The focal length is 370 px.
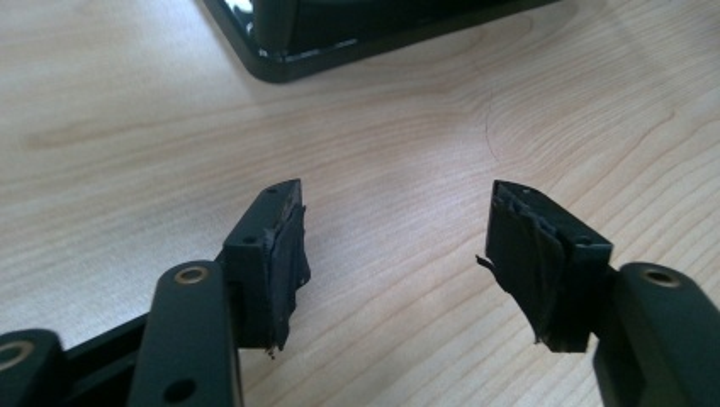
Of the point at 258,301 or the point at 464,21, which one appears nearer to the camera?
the point at 258,301

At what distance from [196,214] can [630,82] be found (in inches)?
10.13

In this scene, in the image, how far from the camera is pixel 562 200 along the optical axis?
0.17 m

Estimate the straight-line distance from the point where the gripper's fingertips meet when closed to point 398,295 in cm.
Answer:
3.5

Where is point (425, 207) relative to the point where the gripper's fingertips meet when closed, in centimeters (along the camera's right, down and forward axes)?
(1.6, 0.0, 3.6)

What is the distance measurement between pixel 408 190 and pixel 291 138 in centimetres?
5.1

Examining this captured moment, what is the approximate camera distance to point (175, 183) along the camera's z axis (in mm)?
125

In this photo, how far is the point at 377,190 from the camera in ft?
0.48

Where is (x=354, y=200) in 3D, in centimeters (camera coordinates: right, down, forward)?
(-0.2, -0.1, 14.0)

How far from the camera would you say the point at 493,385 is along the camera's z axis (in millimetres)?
124

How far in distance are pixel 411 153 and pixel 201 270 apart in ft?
0.36

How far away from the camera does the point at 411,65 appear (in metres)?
0.18

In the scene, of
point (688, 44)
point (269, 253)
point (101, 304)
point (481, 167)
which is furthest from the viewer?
point (688, 44)

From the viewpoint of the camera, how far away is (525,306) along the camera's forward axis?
81 millimetres

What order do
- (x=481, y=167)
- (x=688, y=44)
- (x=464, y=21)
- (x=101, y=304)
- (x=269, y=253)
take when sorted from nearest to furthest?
(x=269, y=253)
(x=101, y=304)
(x=481, y=167)
(x=464, y=21)
(x=688, y=44)

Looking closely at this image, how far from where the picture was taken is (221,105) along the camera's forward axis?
0.469 feet

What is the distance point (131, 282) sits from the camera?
109 millimetres

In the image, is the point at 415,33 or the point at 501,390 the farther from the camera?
the point at 415,33

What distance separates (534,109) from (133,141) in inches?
7.20

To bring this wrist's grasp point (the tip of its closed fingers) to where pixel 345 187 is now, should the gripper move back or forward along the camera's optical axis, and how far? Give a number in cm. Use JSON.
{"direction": "forward", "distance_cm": 3.0}

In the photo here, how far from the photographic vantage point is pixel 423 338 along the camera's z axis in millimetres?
125

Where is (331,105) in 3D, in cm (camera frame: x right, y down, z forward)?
(-1.2, -4.2, 15.7)

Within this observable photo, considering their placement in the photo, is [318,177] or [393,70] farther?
[393,70]

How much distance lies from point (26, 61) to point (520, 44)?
0.753 ft

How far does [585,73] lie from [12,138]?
27.0 cm

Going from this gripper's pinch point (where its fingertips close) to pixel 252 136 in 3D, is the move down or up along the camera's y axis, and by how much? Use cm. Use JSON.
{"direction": "up", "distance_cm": 2.8}

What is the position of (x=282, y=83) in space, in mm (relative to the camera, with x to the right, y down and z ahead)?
(-33, -50, 155)
